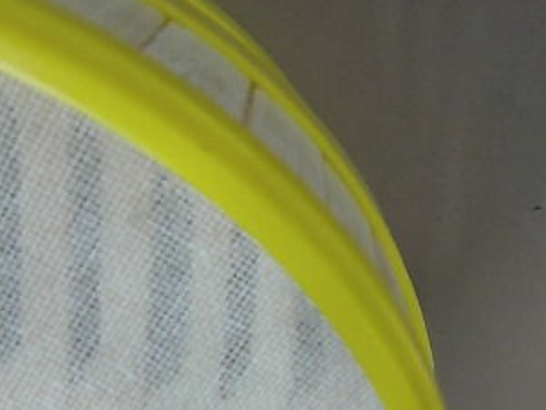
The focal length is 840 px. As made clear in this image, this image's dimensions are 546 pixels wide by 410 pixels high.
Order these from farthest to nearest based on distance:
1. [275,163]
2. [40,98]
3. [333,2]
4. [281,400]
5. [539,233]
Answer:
[539,233] → [333,2] → [281,400] → [40,98] → [275,163]

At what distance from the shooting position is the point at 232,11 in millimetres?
245

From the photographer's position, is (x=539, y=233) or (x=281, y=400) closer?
(x=281, y=400)

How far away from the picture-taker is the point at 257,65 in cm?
14.3

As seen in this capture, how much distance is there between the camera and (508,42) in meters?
0.245

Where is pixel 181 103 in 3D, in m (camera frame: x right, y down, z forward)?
(-0.011, -0.012, 0.106)

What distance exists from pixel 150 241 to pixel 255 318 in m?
0.026

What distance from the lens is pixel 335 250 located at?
11.1cm

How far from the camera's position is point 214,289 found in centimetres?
16.9

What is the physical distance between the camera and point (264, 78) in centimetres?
13.7

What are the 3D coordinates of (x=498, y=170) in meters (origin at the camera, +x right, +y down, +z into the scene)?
(0.072, -0.011, 0.261)

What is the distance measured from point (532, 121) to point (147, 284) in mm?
141

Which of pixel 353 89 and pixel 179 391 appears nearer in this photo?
pixel 179 391

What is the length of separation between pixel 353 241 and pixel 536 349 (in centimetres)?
19.4

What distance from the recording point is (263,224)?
0.110m

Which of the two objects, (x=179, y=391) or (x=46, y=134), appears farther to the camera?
(x=179, y=391)

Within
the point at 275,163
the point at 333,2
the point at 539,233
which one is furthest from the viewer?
the point at 539,233

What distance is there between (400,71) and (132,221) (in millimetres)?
115

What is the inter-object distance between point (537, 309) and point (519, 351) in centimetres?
1.7

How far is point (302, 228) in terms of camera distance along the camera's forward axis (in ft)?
0.360

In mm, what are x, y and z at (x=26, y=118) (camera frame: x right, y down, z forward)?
(-43, -15, 157)

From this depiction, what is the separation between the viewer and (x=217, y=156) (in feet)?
0.348
